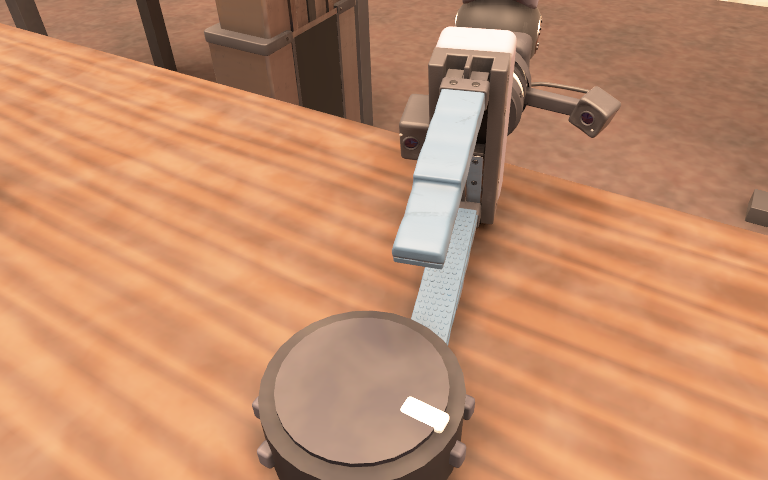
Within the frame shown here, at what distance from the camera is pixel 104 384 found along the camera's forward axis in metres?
0.345

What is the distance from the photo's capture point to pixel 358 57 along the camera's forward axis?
1.917m

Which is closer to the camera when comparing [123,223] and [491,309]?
[491,309]

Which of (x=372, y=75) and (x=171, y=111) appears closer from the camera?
(x=171, y=111)

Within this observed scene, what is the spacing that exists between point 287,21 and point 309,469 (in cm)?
67.9

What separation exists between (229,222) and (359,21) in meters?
1.533

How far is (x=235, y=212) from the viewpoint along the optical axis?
1.533 feet

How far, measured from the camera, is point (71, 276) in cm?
41.6

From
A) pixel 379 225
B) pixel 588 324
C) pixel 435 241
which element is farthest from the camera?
pixel 379 225

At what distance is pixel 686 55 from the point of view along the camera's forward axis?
2.512m

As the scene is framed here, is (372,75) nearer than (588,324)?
No

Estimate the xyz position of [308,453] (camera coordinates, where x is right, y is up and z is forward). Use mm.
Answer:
(-33, -94, 264)

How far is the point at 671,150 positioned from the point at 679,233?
5.603 ft

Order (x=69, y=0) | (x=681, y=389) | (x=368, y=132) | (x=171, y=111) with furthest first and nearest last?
(x=69, y=0), (x=171, y=111), (x=368, y=132), (x=681, y=389)

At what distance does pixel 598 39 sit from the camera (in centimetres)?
266.2

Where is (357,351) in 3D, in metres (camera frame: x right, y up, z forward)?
(-0.013, -0.056, 0.303)

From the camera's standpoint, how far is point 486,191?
41.4 cm

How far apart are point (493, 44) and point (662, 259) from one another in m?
0.190

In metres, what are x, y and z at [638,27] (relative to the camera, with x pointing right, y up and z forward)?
(1.168, 0.976, 2.757)

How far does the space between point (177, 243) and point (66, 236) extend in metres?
0.087

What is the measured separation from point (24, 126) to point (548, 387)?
0.539m

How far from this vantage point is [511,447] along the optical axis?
30.9 centimetres

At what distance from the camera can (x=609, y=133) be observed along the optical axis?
2047 mm
